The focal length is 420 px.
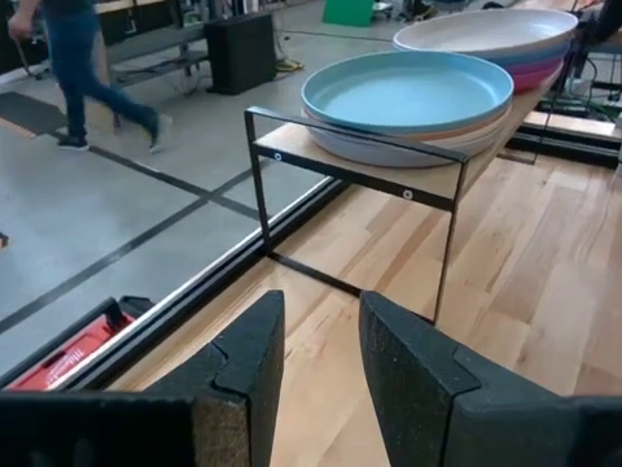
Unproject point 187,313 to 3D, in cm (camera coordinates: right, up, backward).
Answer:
(-12.5, -8.0, -41.5)

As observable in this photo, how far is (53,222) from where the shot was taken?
218.3 cm

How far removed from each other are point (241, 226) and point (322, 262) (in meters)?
1.647

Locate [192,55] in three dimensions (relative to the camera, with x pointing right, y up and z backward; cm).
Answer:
(-111.1, 166.7, -387.2)

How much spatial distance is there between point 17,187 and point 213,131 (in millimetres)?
1341

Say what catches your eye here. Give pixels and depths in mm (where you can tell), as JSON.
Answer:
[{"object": "person", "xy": [84, 65]}, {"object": "pale blue plate", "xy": [406, 88], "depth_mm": 424}]

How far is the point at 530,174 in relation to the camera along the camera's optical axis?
0.631 metres

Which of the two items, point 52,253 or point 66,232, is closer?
point 52,253

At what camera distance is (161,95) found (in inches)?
148.27

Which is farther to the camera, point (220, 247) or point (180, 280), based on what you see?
point (220, 247)

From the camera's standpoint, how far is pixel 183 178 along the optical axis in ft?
8.293

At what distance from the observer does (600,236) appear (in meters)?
0.507

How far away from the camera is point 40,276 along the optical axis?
182.2 cm

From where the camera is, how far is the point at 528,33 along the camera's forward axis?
0.519 meters

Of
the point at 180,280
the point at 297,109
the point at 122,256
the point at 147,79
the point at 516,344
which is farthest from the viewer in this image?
the point at 147,79

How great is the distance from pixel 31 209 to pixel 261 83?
2.292m

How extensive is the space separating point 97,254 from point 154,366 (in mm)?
1800

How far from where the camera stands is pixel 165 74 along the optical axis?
3664 mm
